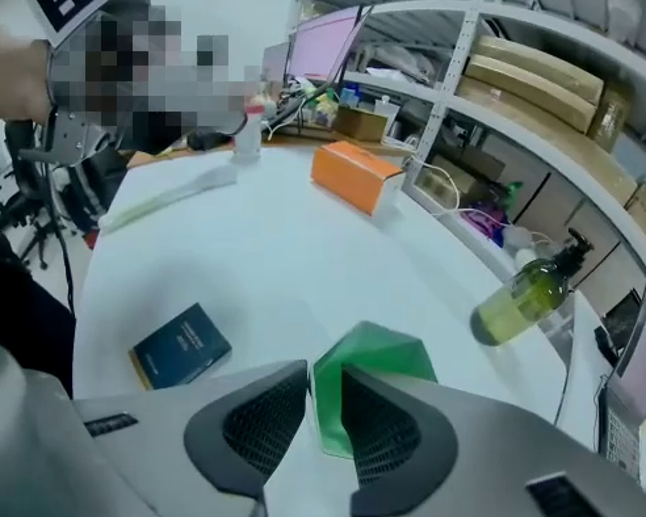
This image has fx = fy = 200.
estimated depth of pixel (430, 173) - 35.7 in.
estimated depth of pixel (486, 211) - 33.9 in.
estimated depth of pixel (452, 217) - 32.4 in.
